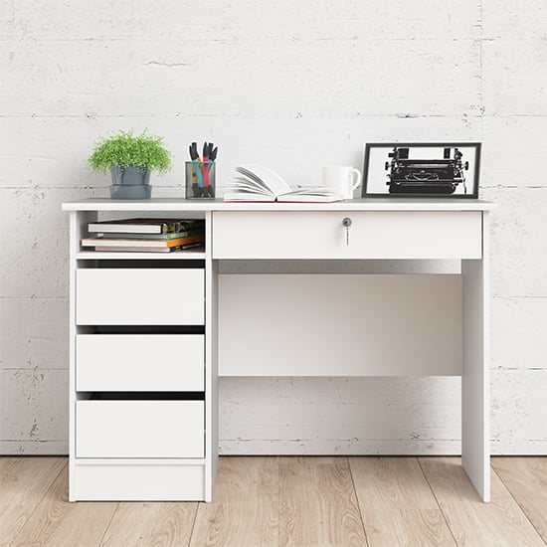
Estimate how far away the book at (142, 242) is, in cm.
259.2
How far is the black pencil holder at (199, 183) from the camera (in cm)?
286.3
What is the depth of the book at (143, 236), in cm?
260.0
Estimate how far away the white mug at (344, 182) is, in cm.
279.9
